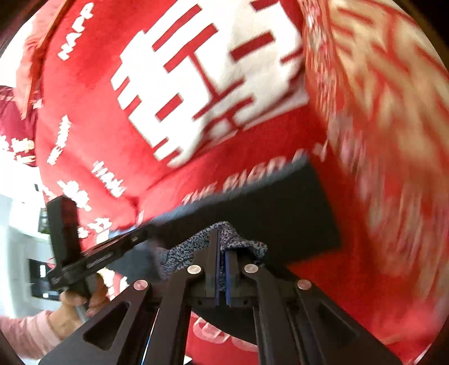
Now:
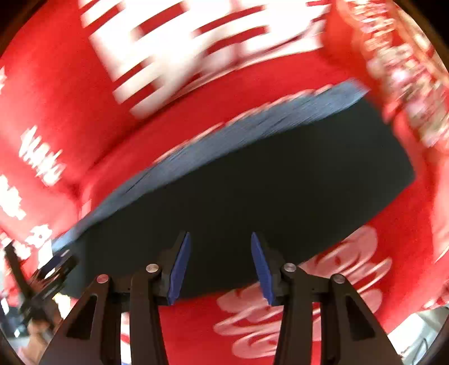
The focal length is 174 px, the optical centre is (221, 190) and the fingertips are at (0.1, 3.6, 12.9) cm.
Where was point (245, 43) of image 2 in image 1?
[235, 116]
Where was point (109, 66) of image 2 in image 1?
[147, 139]
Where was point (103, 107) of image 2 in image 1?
[149, 160]
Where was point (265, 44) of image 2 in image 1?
[256, 111]
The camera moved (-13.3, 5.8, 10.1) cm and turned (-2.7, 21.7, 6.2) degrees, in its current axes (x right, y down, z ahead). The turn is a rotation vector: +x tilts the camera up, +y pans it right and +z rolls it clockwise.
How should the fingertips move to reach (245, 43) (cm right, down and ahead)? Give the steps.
Match in image 1: (235, 116)
Lens distortion: too large to triangulate
Estimated depth ≈ 17.7 cm
Right of the camera ≈ 3.4 cm
Down from the camera ≈ -20.9 cm
Offset = (right, down, depth) − fingertips = (3.4, -20.9, 17.7) − (0.1, 3.6, 12.9) = (3.3, -24.5, 4.8) cm
Would closing now pinch that exact spot? no
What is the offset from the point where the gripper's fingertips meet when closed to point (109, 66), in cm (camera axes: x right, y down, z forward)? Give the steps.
Match in image 1: (147, 139)
Lens distortion: too large to triangulate
Estimated depth ≈ 14.0 cm
Right of the camera ≈ -14.0 cm
Down from the camera ≈ -15.5 cm
Offset = (right, down, depth) − fingertips = (-14.0, -15.5, 14.0) − (0.1, 3.6, 12.9) = (-14.1, -19.1, 1.1) cm
Would closing now pinch that exact spot? no
